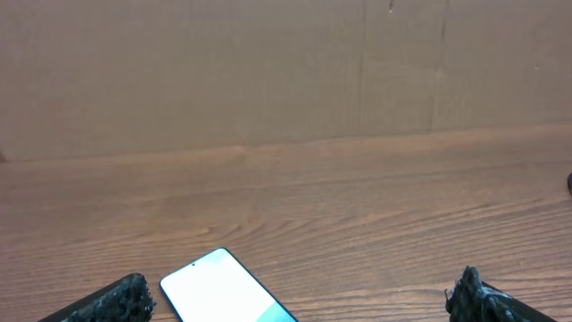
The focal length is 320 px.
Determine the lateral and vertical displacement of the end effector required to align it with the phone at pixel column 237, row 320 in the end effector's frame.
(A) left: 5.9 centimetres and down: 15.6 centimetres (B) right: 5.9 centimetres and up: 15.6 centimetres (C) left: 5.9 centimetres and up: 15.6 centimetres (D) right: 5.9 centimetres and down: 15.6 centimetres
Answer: (A) left: 5.9 centimetres and down: 15.6 centimetres
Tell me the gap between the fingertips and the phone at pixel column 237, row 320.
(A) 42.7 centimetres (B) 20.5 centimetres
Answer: (B) 20.5 centimetres
